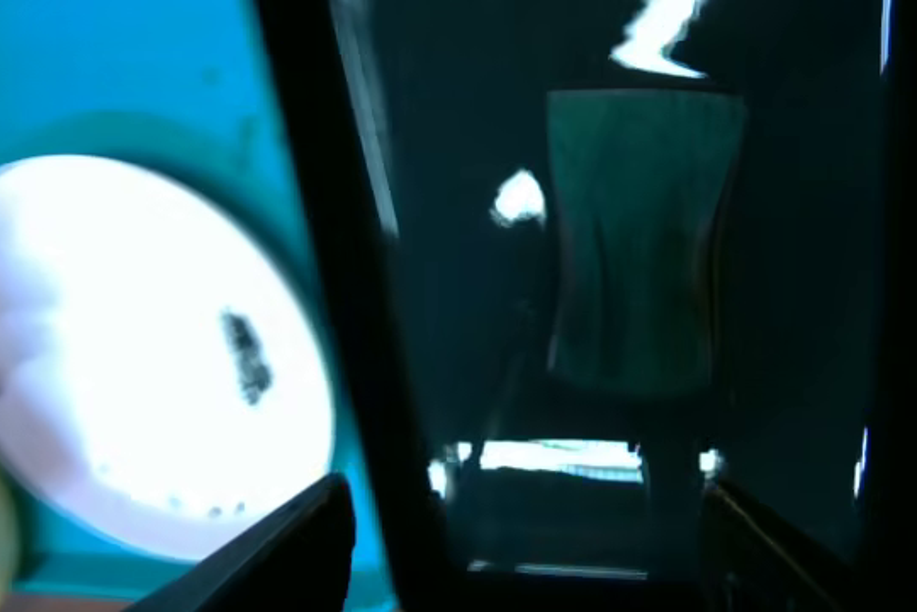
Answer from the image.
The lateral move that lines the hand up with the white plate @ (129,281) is 17.2 centimeters left.
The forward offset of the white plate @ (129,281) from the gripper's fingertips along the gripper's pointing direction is 14.8 centimeters.
